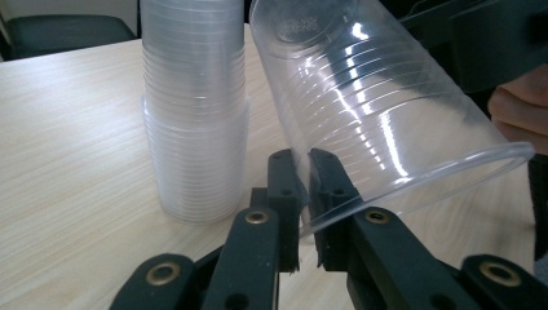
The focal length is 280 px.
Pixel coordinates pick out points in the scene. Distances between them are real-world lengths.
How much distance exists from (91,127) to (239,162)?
190 millimetres

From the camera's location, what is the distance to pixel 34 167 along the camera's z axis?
24.2cm

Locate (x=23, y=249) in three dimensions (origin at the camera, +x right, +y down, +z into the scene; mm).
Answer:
(-169, 64, 188)

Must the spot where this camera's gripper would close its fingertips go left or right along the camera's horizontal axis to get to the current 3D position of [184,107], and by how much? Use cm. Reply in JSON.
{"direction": "left", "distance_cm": 6.0}

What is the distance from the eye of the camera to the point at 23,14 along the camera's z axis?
1106 millimetres

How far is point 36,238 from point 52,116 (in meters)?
0.159

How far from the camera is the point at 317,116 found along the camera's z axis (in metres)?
0.099

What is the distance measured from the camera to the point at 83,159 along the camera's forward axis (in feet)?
0.844

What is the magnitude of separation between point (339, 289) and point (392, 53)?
0.164m

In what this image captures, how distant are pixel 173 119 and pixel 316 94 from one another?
0.311 ft

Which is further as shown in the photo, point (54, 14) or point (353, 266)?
point (54, 14)

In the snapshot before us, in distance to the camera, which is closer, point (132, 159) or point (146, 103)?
point (146, 103)

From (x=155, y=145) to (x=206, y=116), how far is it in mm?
43

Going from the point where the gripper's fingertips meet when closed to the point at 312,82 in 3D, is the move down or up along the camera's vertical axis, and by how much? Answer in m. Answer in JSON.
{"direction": "up", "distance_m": 0.035}

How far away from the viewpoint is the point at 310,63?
0.109 meters

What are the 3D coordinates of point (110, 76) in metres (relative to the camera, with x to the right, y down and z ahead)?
(-0.223, -0.107, 0.379)

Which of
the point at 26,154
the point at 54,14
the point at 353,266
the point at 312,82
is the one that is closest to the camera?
the point at 353,266

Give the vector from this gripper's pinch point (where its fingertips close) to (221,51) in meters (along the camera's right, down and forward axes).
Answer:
(-0.038, -0.063, 0.036)

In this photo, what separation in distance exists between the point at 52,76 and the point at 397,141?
0.434 meters

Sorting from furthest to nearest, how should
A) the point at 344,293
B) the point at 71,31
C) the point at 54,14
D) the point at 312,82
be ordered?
the point at 54,14
the point at 71,31
the point at 344,293
the point at 312,82

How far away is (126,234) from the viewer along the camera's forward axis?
0.680 feet

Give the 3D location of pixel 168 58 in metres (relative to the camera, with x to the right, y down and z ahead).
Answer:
(-0.054, -0.049, 0.143)

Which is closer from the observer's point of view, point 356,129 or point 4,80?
point 356,129

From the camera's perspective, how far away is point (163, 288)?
0.171 feet

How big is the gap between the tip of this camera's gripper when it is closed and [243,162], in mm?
108

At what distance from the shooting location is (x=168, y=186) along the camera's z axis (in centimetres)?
20.3

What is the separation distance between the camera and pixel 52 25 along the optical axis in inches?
40.94
